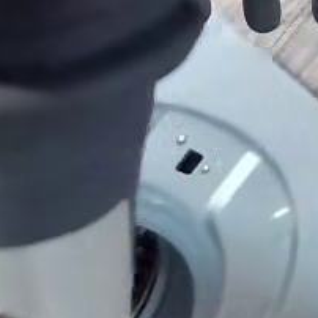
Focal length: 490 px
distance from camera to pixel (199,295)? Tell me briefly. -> Depth: 38.3 centimetres.
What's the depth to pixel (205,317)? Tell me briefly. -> Approximately 39.9 centimetres.
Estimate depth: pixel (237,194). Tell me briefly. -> Approximately 34.6 centimetres.
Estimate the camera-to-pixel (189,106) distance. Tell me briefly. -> Roughly 29.3 centimetres.
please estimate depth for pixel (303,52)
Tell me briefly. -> Somewhere near 79.9 centimetres.
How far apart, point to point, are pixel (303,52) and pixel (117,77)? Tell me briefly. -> Close to 79.6 centimetres.
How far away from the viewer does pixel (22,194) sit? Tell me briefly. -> Estimated at 6.7 centimetres.
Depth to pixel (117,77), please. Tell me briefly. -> Roughly 6.1 centimetres.
